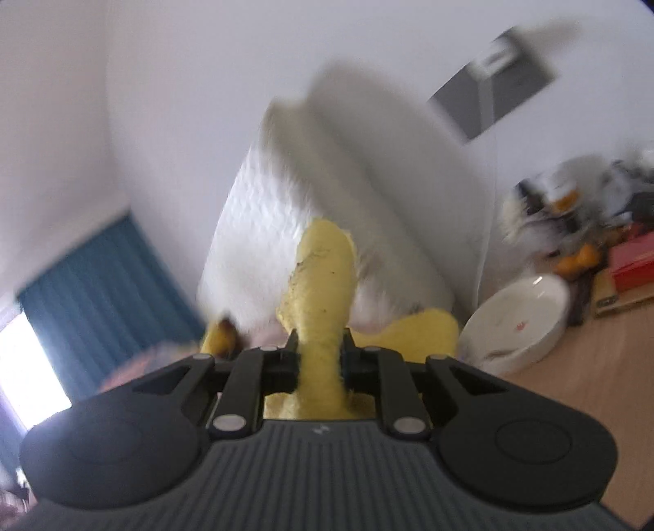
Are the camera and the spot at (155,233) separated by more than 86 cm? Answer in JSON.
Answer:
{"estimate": true}
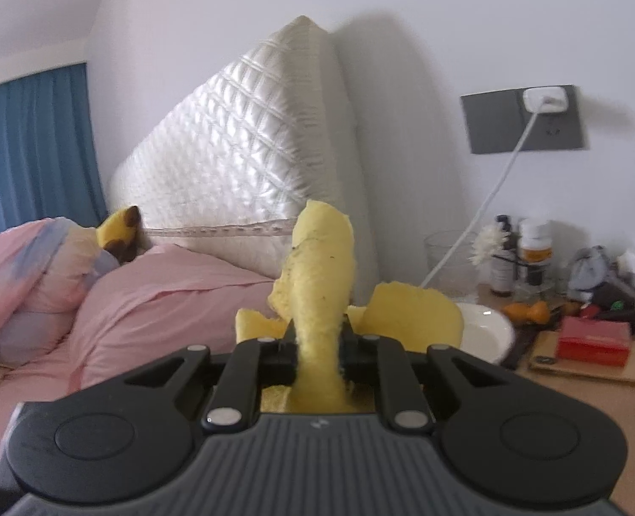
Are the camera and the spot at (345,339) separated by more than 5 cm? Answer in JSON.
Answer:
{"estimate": true}
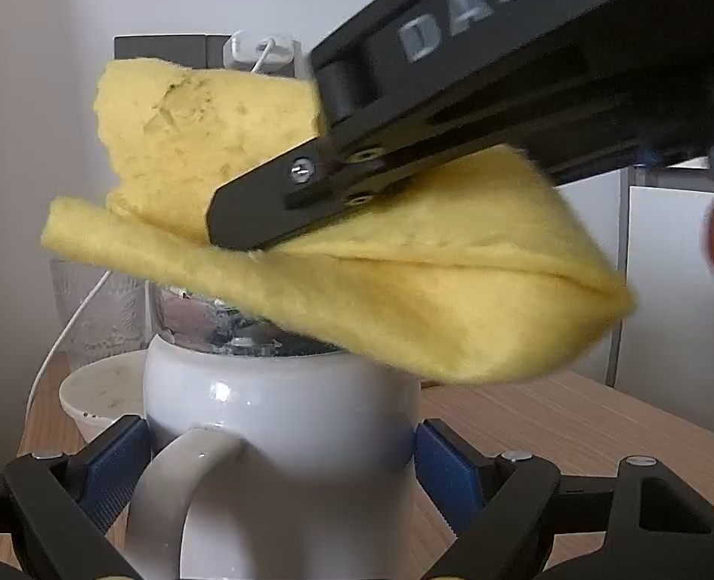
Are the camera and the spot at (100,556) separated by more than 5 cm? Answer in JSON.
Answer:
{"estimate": true}
